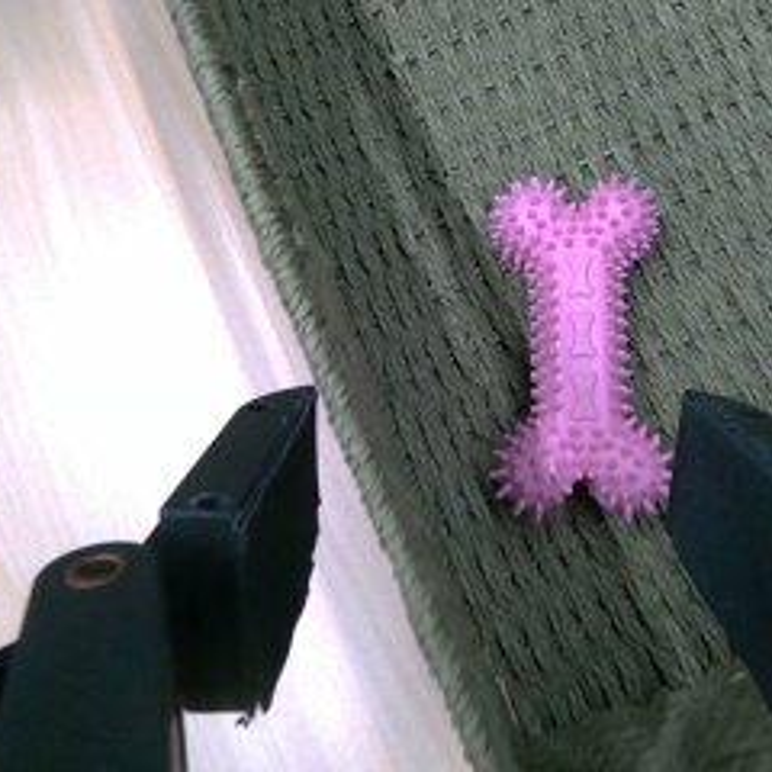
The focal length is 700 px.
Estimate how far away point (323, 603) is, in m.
0.25
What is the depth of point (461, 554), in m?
0.25
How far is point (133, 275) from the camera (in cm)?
28.5
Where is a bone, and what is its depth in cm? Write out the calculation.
Location: (580, 345)
Edge pixels: (578, 201), (582, 484)
Span in the image = sqrt((582 - 578)**2 + (484 - 201)**2) = 283 px
Real span ~ 9.5 cm
Distance from the camera = focal length * real span / span in the image = 700 * 9.5 / 283 = 23.5 cm
